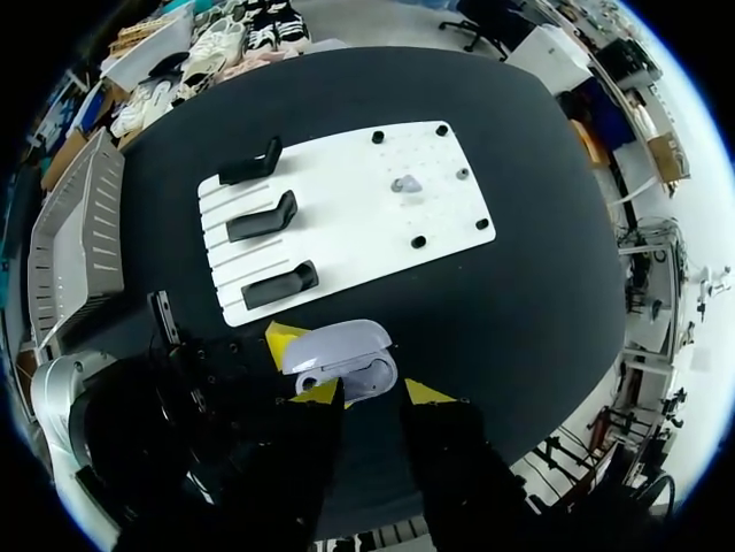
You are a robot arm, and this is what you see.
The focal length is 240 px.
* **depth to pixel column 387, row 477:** 23.7 cm
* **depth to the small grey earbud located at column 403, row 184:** 19.9 cm
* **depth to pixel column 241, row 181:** 19.2 cm
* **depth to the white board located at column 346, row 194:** 21.9 cm
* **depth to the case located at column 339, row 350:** 9.1 cm
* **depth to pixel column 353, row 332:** 9.5 cm
